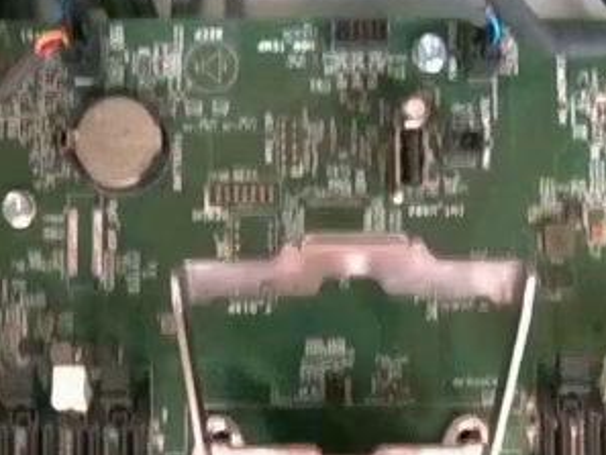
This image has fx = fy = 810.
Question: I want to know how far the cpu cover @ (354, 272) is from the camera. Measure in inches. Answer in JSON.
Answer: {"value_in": 7.2}

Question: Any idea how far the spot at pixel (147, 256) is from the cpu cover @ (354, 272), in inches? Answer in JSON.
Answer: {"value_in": 1.9}

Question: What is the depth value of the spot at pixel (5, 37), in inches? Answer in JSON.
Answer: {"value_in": 7.6}

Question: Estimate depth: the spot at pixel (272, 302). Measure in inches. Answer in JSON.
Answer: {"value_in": 7.2}

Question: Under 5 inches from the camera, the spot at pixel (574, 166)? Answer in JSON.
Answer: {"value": false}

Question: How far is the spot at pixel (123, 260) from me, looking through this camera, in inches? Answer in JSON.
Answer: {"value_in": 7.3}

